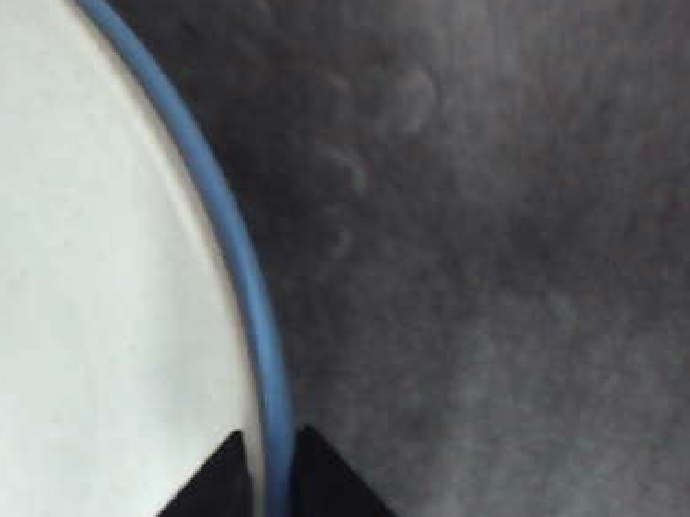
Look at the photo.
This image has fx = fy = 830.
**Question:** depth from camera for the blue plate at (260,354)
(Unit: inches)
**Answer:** 4.3 inches

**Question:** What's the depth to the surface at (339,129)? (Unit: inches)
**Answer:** 6.9 inches

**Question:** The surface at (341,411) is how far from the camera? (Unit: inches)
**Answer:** 6.8 inches

